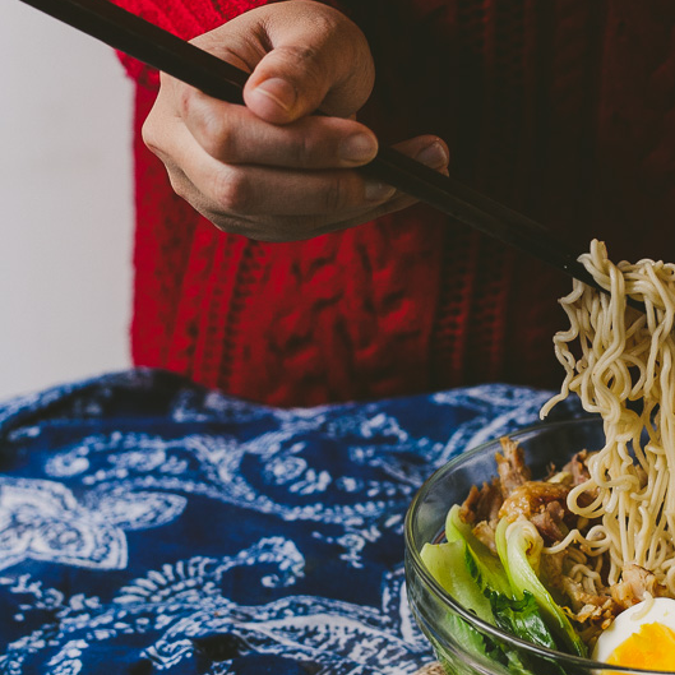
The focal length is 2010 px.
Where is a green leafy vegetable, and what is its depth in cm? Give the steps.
Location: (530, 582)
Endpoints: (502, 518), (578, 656)
Apparent size = sqrt((578 - 502)^2 + (656 - 518)^2) = 158 px
Real size: about 5.7 cm
Distance from the camera = focal length * real size / apparent size = 2010 * 5.7 / 158 = 72.5 cm
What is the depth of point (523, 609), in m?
0.708
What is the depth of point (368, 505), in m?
0.862
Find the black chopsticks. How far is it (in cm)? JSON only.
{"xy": [231, 92], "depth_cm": 68.3}
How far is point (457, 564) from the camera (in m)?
0.731
